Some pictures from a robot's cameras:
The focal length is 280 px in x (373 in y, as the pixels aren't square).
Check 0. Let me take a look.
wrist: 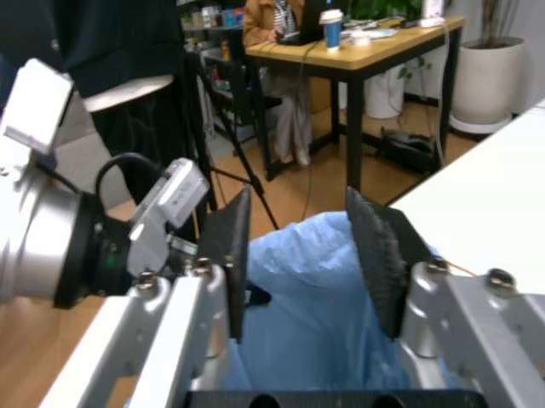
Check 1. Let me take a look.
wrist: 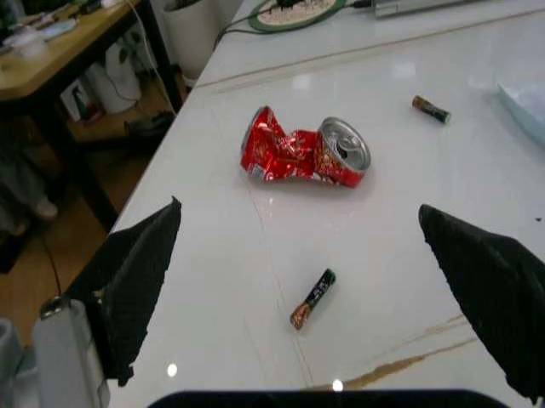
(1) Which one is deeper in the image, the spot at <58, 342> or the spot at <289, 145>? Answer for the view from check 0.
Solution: The spot at <289, 145>
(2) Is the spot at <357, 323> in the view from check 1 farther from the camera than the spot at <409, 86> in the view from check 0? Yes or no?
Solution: No
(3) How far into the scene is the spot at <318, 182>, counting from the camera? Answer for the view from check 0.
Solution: 6.7 feet
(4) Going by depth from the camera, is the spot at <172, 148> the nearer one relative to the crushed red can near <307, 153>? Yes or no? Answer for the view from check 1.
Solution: No
